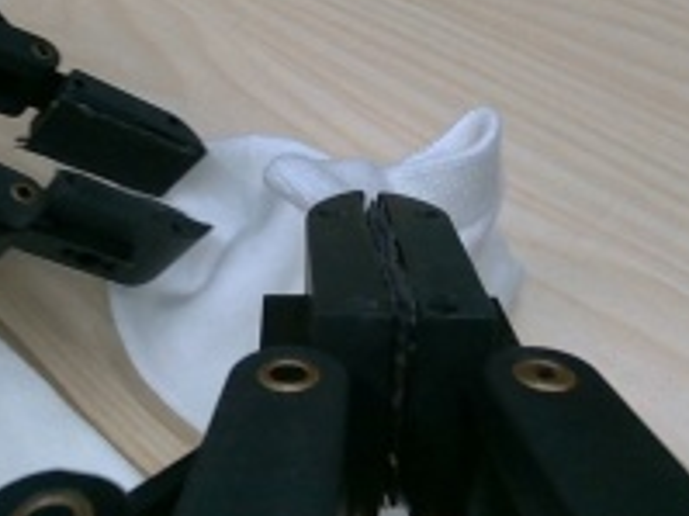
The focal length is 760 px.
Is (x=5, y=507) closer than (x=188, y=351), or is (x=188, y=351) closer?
(x=5, y=507)

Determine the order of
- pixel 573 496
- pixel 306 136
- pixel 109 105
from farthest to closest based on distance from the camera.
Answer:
pixel 306 136 > pixel 109 105 > pixel 573 496

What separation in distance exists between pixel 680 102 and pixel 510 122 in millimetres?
55

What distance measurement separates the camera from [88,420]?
182 millimetres

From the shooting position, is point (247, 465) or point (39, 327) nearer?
point (247, 465)

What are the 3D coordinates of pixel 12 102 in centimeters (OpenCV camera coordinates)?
(-8.0, -3.8, 17.6)

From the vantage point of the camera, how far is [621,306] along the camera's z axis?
0.200 meters

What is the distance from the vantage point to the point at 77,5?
0.262 meters

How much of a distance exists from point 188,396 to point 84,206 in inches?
2.09

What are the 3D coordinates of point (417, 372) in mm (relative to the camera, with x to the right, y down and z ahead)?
(7, 11, 74)

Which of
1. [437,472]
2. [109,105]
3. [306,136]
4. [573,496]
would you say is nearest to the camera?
[573,496]

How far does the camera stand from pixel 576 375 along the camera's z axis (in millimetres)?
70

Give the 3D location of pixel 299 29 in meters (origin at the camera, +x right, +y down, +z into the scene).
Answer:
(-0.016, -0.079, 0.255)

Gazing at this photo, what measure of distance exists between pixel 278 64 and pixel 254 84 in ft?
0.040

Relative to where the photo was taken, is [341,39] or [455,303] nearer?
[455,303]

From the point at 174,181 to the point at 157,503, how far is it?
5.63 inches

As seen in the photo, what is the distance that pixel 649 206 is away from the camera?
0.217 metres

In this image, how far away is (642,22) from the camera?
0.258 m

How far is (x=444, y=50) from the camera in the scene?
9.84 inches

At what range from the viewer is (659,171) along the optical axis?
0.224 meters

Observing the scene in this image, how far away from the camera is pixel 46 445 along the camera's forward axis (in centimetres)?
17.3

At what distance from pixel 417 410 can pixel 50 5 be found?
0.796ft

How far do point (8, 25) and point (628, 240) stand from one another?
0.557 feet
